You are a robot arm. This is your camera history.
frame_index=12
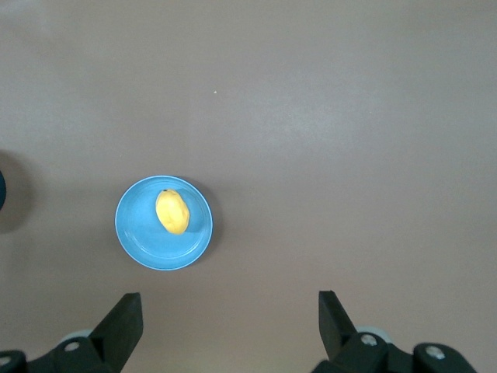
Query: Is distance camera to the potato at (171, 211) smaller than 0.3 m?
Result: nope
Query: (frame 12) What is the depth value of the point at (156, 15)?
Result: 0.578 m
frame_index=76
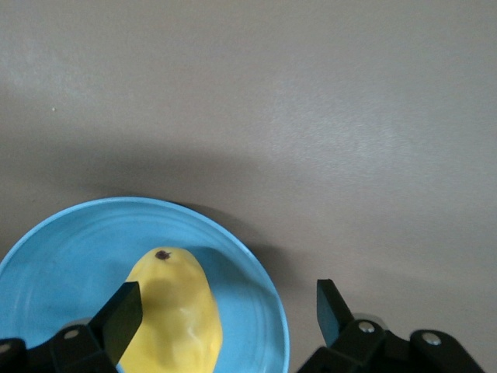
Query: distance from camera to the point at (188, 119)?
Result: 0.200 m
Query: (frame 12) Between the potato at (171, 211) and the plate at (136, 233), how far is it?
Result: 0.127 m
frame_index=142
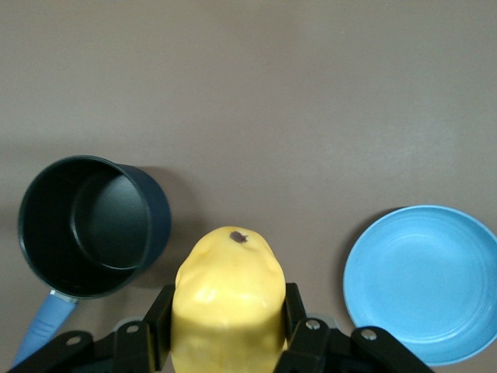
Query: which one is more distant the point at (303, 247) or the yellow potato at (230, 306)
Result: the point at (303, 247)
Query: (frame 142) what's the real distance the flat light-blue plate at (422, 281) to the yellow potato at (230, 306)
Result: 0.362 m
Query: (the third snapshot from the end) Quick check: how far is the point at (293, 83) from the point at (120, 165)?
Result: 0.389 m
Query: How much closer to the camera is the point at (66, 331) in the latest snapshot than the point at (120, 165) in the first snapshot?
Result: 0.159 m
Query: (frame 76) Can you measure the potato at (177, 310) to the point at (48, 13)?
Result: 0.206 m
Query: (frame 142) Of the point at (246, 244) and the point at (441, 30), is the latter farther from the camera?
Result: yep
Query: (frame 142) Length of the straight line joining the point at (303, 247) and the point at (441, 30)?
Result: 0.336 m
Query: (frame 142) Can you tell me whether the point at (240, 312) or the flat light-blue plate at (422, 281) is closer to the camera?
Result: the point at (240, 312)
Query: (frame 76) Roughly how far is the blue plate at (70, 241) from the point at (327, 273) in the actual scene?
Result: 0.173 m
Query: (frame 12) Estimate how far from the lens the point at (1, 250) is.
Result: 0.641 m
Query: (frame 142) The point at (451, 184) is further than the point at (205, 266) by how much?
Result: 0.261 m
